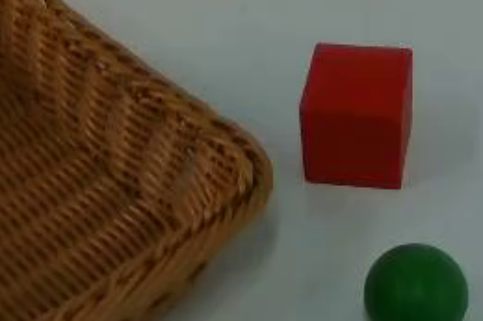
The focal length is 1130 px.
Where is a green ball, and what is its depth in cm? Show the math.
Pixel: (415, 295)
Opposite edges: (363, 296), (469, 296)
Span in the image = 469 - 363 = 106 px
Actual span: about 4.3 cm
Distance = focal length * actual span / span in the image = 1130 * 4.3 / 106 = 45.8 cm
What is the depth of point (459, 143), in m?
0.563
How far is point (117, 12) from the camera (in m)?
0.654
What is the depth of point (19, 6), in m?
0.575
